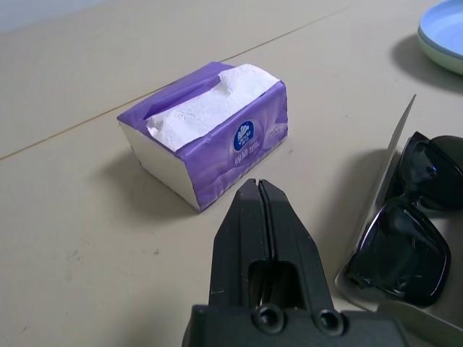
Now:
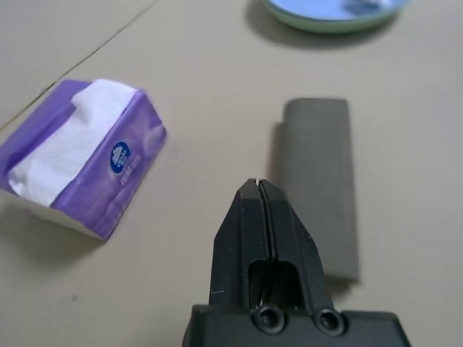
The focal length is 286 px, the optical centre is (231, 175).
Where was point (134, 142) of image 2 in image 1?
[259, 128]
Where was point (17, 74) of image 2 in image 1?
[167, 60]
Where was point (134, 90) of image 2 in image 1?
[277, 80]
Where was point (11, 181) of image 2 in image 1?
[148, 124]
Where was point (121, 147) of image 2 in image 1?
[248, 127]
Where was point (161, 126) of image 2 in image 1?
[286, 124]
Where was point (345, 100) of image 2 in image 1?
out of view
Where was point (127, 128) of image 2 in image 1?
[260, 111]
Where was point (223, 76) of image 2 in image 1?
[356, 99]
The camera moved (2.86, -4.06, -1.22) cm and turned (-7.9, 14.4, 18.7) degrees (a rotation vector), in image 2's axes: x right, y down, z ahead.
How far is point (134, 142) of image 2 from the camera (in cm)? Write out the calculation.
Same point in image 1: (259, 128)
Lens distortion: small
Corrected for the turn = (259, 128) rotated by (7.9, -14.4, -18.7) degrees = (163, 91)
Shift in y = 91 - 142 = -51 px
Pixels from centre = 91 - 175 = -84 px
Depth = (focal length * move down - pixels from centre * move ahead) / shift = (286 * (-4.06) - (-84) * (-1.22)) / (-51) = (-1161.16 - 102.48) / (-51) = -1263.64 / (-51) = 24.8 cm
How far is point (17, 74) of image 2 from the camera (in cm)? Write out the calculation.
Same point in image 1: (167, 60)
Lens distortion: small
Corrected for the turn = (167, 60) rotated by (7.9, -14.4, -18.7) degrees = (30, 40)
Shift in y = 40 - 74 = -34 px
Pixels from centre = 40 - 175 = -135 px
Depth = (focal length * move down - pixels from centre * move ahead) / shift = (286 * (-4.06) - (-135) * (-1.22)) / (-34) = (-1161.16 - 164.7) / (-34) = -1325.86 / (-34) = 39.0 cm
